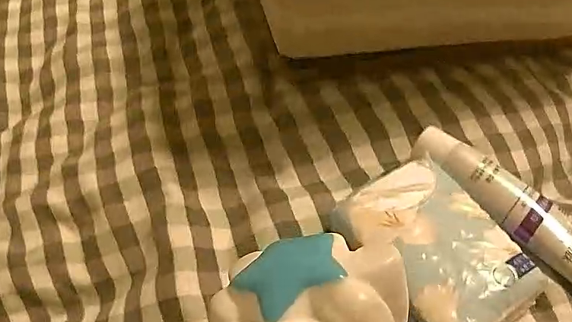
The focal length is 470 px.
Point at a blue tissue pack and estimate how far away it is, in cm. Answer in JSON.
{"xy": [472, 280], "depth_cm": 15.4}
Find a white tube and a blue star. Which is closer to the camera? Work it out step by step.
White tube: pixel (548, 232), depth ≈ 17.3 cm
Blue star: pixel (290, 266), depth ≈ 11.6 cm
Depths: 11.6 < 17.3
Closer: blue star
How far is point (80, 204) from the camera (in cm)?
19.6
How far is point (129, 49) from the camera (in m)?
0.251
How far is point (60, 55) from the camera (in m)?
0.249
